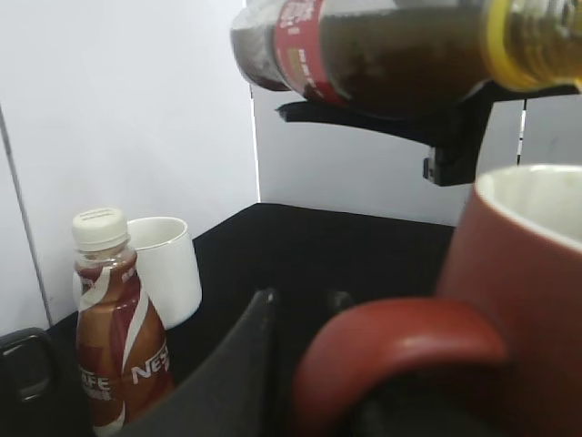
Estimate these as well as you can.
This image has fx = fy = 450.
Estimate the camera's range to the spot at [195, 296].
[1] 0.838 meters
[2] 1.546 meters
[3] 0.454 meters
3
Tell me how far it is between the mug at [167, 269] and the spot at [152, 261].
0.018 meters
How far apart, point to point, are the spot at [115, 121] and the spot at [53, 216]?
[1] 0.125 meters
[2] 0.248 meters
1
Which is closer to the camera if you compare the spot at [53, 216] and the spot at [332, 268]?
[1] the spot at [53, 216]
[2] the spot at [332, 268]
1
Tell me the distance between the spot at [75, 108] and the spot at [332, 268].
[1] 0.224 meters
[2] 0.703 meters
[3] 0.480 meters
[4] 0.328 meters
4
